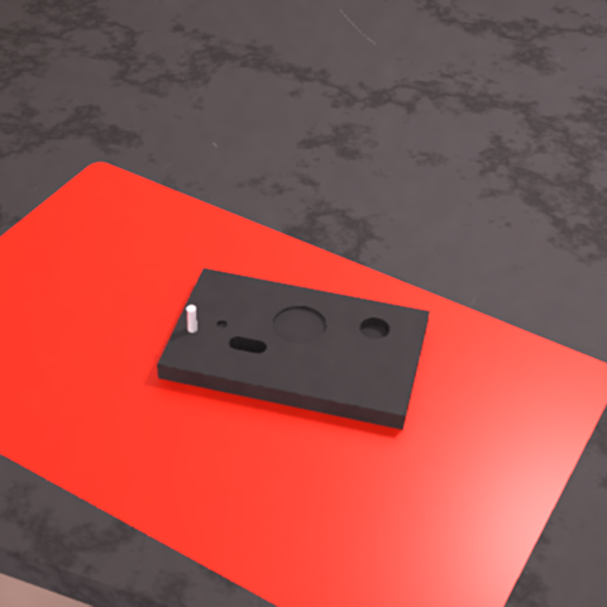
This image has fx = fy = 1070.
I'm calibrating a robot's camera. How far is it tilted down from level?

44°

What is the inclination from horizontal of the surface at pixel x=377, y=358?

0°

